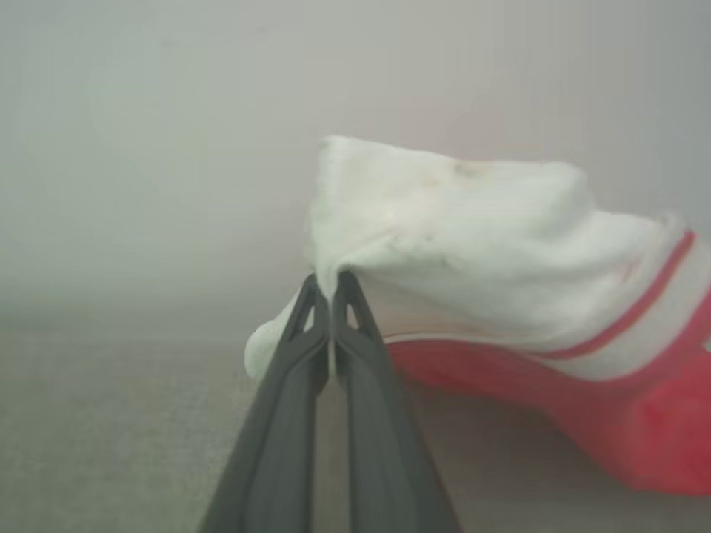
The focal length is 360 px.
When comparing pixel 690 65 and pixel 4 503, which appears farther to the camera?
pixel 690 65

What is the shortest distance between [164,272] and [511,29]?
15.35 inches

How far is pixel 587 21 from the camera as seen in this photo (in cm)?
27.6

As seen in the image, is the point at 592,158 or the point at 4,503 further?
the point at 592,158

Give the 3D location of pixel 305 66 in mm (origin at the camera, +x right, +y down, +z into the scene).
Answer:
(-40, -158, 279)

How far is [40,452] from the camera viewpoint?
164 millimetres

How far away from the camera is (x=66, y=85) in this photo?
0.271 meters

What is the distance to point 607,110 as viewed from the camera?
0.317 meters

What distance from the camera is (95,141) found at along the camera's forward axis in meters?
0.297

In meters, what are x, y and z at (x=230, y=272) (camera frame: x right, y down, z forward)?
(-0.133, 0.006, 0.380)

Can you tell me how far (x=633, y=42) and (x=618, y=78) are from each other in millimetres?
28

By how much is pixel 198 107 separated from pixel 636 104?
0.384 m

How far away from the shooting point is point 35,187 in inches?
12.38

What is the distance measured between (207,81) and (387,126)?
15.2 centimetres

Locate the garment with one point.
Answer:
[506,243]

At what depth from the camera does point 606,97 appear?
1.018ft

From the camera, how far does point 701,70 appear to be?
0.995 feet

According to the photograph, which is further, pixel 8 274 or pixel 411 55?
pixel 8 274
